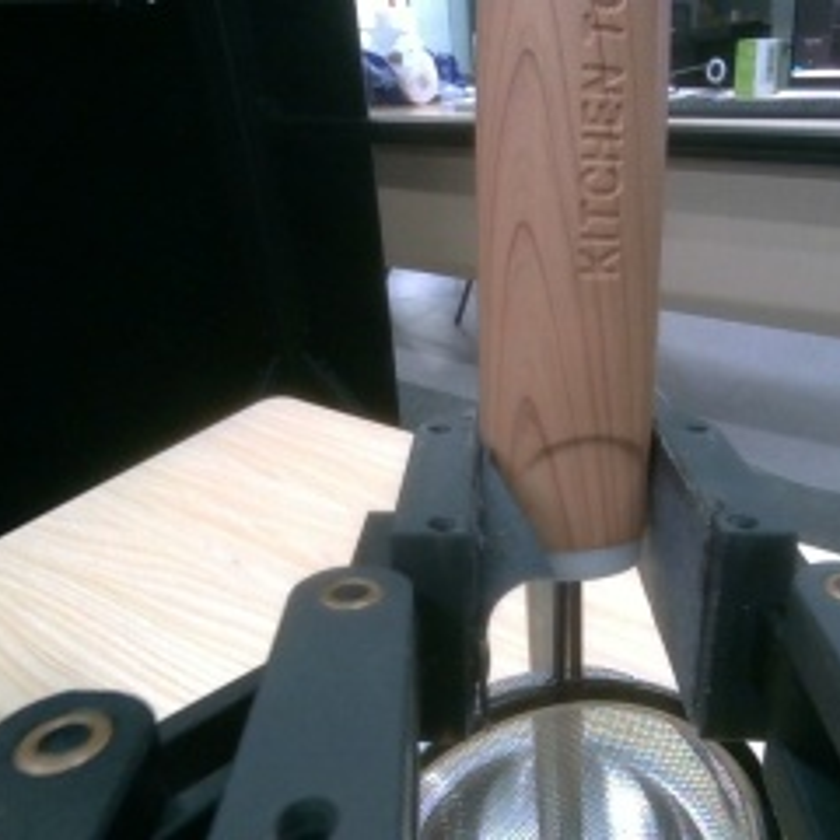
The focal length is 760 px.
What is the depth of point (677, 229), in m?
1.585
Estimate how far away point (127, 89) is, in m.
1.205
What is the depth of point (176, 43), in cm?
125.6
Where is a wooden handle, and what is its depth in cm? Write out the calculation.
Pixel: (568, 264)
Edge pixels: (481, 290), (656, 290)
Size in the image = 656 - 481 = 175 px
True size ≈ 2.1 cm
Depth = focal length * true size / size in the image = 760 * 2.1 / 175 = 9.1 cm
